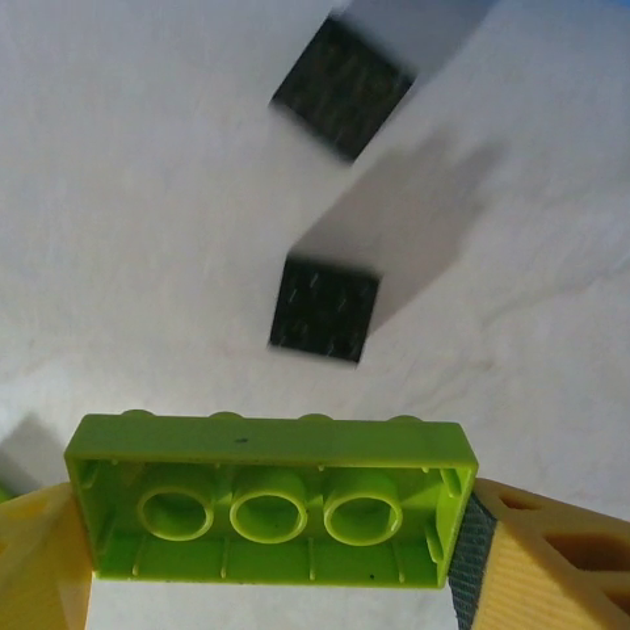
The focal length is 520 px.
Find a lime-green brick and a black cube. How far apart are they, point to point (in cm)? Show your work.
Lime-green brick: pixel (225, 498), depth: about 8.8 cm
Black cube: pixel (327, 301), depth: about 16.5 cm
Offset in the image plane: about 4.5 cm
Depth offset = 16.5 - 8.8 = 7.7 cm
Total distance = sqrt(offset in the image plane^2 + depth offset^2) = sqrt(4.5^2 + 7.7^2) = 8.9 cm
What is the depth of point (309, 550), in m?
0.093
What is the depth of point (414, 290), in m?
0.184
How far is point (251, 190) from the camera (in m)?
0.179
